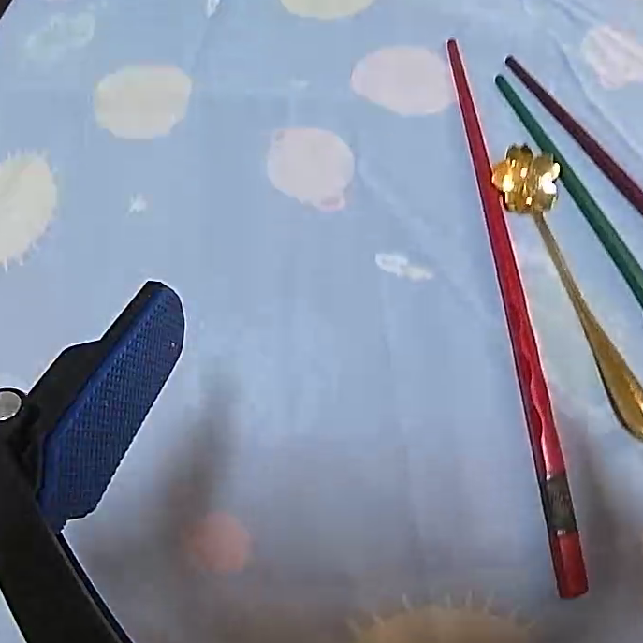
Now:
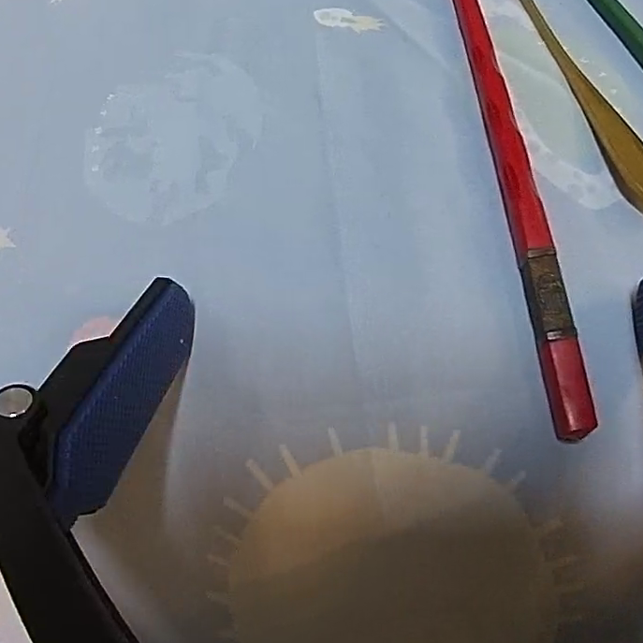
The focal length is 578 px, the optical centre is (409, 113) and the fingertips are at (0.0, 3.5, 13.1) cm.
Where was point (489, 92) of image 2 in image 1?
[521, 343]
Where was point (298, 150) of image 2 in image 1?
[370, 389]
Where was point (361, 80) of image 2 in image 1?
[418, 329]
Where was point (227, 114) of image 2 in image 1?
[310, 354]
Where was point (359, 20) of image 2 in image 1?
[414, 267]
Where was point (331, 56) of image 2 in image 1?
[393, 304]
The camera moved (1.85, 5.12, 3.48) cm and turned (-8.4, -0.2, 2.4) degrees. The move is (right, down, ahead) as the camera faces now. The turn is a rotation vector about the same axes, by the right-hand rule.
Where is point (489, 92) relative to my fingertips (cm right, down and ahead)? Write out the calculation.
In image 1: (521, 343)
Lens distortion: too large to triangulate
Depth ~ 14.5 cm
Right of the camera = (x - centre x) * depth / focal length = (489 - 409) * 14.5 / 578 = 2.0 cm
Down from the camera = (y - centre y) * depth / focal length = (92 - 113) * 14.5 / 578 = -0.5 cm
Offset = (right, down, depth) - fingertips = (2.0, -0.5, 14.5) - (0.0, 3.5, 13.1) = (2.0, -4.0, 1.4) cm
Would closing now pinch that exact spot? no
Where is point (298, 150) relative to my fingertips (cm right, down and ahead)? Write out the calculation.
In image 1: (370, 389)
Lens distortion: too large to triangulate
Depth ~ 13.7 cm
Right of the camera = (x - centre x) * depth / focal length = (298 - 409) * 13.7 / 578 = -2.6 cm
Down from the camera = (y - centre y) * depth / focal length = (150 - 113) * 13.7 / 578 = 0.9 cm
Offset = (right, down, depth) - fingertips = (-2.6, 0.9, 13.7) - (0.0, 3.5, 13.1) = (-2.6, -2.6, 0.6) cm
Would closing now pinch that exact spot? no
